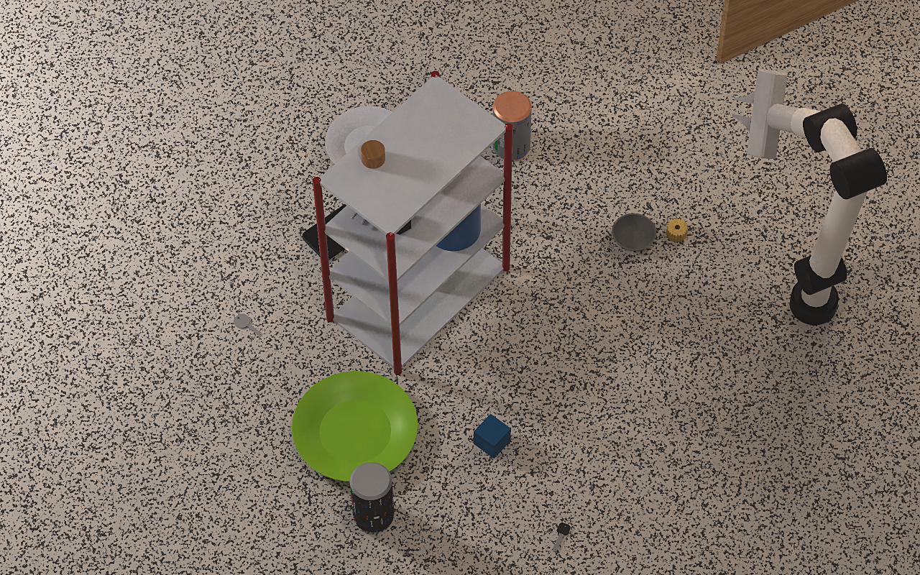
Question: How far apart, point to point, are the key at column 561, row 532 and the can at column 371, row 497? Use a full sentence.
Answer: The distance of the key at column 561, row 532 from the can at column 371, row 497 is about 1 foot.

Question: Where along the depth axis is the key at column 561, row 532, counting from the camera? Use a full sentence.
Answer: The image puts the key at column 561, row 532 at a depth of 13 feet.

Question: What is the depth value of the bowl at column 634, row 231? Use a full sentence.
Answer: The distance between the camera and the bowl at column 634, row 231 comes out to 14 feet.

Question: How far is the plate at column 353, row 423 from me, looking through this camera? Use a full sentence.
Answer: The range from the camera to the plate at column 353, row 423 is 13 feet.

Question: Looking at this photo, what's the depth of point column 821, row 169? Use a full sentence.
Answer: The estimated depth of point column 821, row 169 from the camera is 14 feet.

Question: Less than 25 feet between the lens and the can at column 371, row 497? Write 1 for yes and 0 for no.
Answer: 1

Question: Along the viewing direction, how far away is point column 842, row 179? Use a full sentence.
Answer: The scene depth at point column 842, row 179 is 12 feet.

